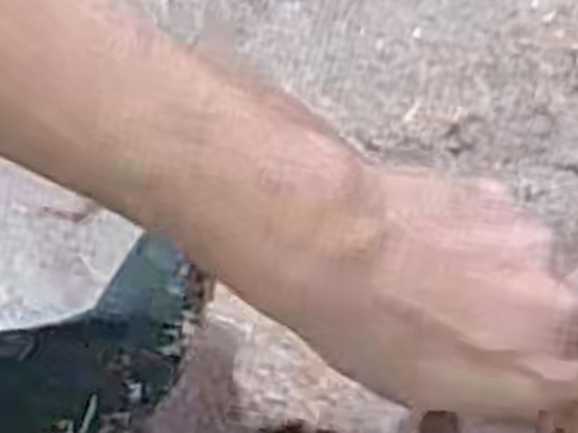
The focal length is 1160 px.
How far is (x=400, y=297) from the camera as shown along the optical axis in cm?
35.0

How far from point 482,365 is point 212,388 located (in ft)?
0.569

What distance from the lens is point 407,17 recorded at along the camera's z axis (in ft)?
1.920

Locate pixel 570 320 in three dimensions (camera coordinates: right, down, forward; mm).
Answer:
(92, 34, 375)

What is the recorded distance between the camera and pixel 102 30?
0.311 m

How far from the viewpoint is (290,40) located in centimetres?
58.2

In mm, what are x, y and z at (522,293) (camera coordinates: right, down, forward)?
(75, 25, 367)

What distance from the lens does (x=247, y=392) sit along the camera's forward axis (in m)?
0.510

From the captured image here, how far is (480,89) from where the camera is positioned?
567 millimetres

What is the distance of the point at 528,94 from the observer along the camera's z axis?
0.563 m

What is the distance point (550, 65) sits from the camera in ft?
1.861

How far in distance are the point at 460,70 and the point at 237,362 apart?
0.183 meters

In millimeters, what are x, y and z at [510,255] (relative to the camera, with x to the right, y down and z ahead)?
(71, 13, 368)

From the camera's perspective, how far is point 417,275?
0.354m
